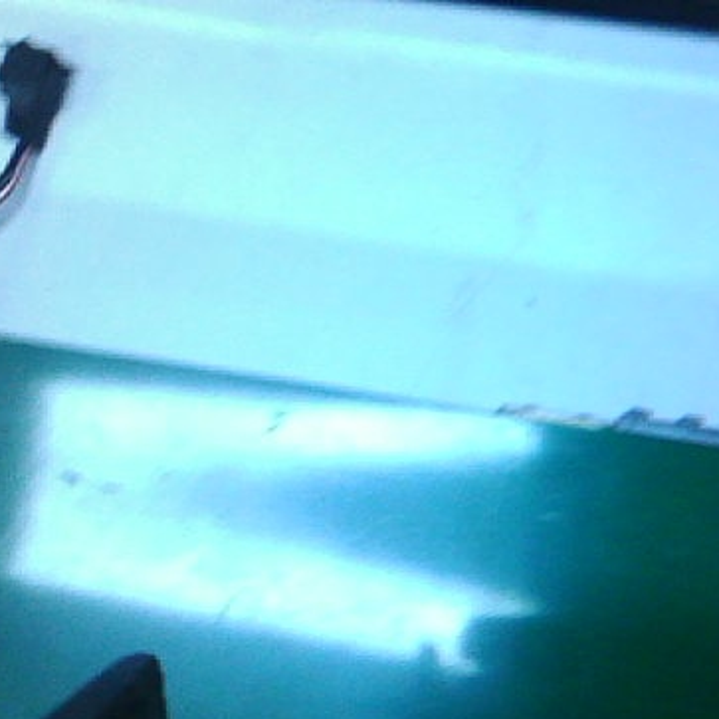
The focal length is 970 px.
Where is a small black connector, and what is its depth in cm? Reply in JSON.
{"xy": [32, 78], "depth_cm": 36.4}
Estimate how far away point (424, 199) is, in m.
0.359
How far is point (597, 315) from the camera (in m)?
0.346
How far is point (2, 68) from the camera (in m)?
0.365
